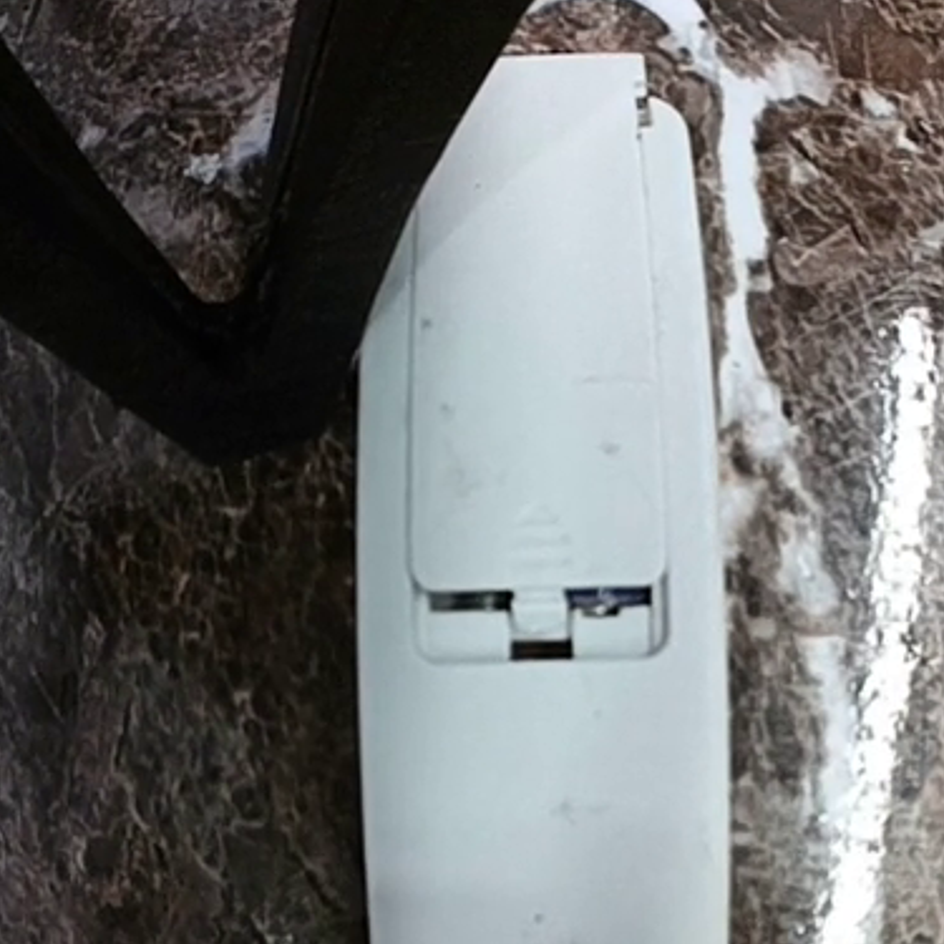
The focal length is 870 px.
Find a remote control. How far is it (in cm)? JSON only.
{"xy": [547, 809], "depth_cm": 7.8}
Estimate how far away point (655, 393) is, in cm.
8.1
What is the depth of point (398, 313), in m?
0.083
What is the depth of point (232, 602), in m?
0.104
